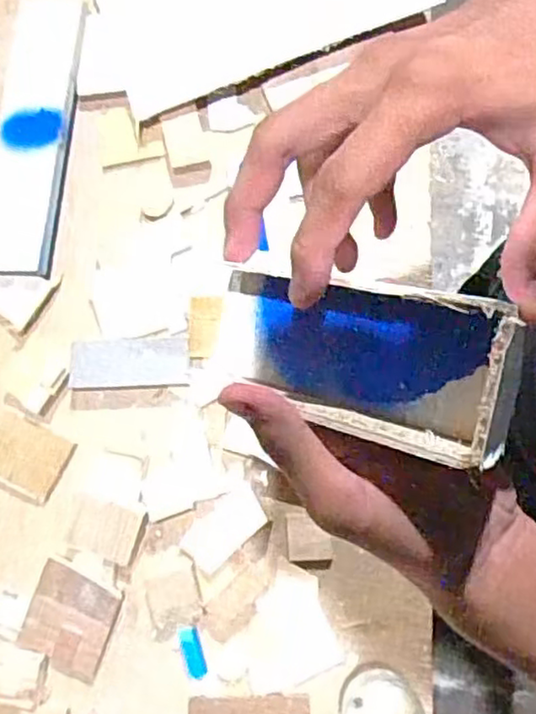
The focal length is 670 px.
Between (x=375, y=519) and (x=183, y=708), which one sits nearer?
(x=375, y=519)

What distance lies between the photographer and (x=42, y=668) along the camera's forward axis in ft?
2.101

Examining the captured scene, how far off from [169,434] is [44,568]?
0.556 feet

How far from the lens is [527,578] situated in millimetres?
277

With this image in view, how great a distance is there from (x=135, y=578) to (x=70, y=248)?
0.336m

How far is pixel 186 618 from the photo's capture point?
0.635 metres

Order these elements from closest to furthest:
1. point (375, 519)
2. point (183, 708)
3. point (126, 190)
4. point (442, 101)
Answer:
point (442, 101)
point (375, 519)
point (183, 708)
point (126, 190)

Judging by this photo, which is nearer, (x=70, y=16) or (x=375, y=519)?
(x=375, y=519)

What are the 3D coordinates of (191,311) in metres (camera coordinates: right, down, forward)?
(-0.075, -0.045, 0.666)

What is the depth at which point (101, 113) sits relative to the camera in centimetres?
71.9

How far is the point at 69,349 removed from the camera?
2.223ft

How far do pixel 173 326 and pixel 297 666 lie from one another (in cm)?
34.0

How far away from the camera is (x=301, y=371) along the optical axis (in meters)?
0.289

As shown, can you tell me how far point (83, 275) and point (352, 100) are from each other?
500 millimetres

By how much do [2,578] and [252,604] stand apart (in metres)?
0.240

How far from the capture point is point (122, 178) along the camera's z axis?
706 millimetres

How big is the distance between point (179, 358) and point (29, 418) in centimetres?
15.9

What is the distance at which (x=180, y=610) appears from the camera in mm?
637

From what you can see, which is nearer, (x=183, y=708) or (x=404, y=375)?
(x=404, y=375)

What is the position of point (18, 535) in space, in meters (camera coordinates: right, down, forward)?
(-0.242, 0.173, 0.670)

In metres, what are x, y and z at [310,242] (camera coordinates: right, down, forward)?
(0.015, -0.041, 0.237)

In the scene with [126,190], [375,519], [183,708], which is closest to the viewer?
[375,519]

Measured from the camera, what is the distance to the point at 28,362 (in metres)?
0.685
